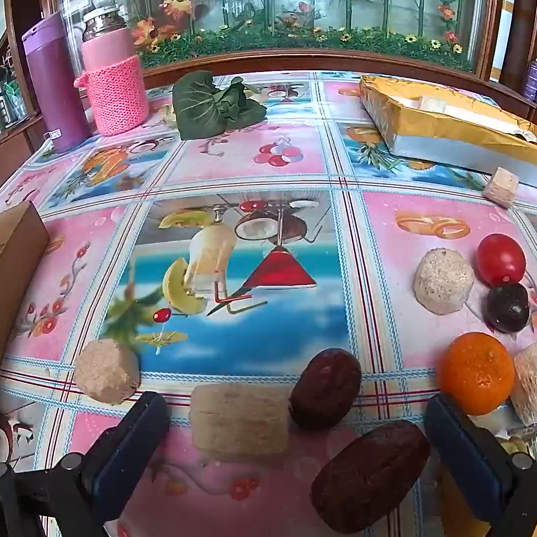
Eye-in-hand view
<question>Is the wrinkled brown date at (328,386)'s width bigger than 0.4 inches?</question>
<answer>yes</answer>
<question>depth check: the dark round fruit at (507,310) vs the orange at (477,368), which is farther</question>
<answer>dark round fruit</answer>
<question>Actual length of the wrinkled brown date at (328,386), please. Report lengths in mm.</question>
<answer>31</answer>
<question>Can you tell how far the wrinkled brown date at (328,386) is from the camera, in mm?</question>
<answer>100</answer>
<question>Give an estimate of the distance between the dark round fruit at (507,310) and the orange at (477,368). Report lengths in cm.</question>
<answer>4.7</answer>
